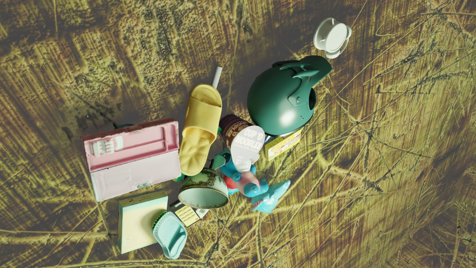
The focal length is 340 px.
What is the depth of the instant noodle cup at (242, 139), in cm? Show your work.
Edge pixels: (235, 115), (235, 165)
True size across the line of sight: about 15.6 cm
Size in pixels = 165 - 115 = 50 px
Depth = focal length * true size / size in pixels = 340 * 15.6 / 50 = 106.1 cm
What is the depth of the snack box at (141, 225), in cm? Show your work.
Edge pixels: (163, 190), (121, 253)
True size across the line of sight: about 23.7 cm
Size in pixels = sqrt((163 - 121)^2 + (253 - 190)^2) = 76 px
Depth = focal length * true size / size in pixels = 340 * 23.7 / 76 = 106.0 cm
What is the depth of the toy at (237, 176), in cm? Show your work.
Edge pixels: (228, 149), (245, 195)
True size across the line of sight: about 15.8 cm
Size in pixels = sqrt((245 - 228)^2 + (195 - 149)^2) = 49 px
Depth = focal length * true size / size in pixels = 340 * 15.8 / 49 = 109.6 cm
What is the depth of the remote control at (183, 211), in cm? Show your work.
Edge pixels: (174, 202), (194, 223)
True size across the line of sight: about 9.9 cm
Size in pixels = sqrt((194 - 174)^2 + (223 - 202)^2) = 29 px
Depth = focal length * true size / size in pixels = 340 * 9.9 / 29 = 116.1 cm
